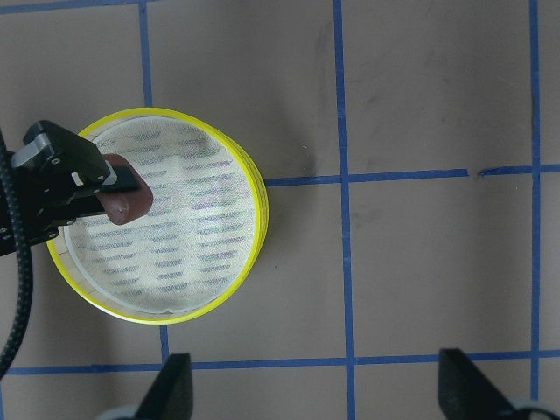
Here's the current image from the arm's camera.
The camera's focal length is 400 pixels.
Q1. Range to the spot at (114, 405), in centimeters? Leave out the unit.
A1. 54.7

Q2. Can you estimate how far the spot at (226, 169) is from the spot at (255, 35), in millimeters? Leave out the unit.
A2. 188

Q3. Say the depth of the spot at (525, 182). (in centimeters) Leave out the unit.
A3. 49.9

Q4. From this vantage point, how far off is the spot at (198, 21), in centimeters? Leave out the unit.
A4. 49.8

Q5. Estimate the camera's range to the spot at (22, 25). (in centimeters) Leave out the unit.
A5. 50.8

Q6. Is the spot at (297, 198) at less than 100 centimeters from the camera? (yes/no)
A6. yes

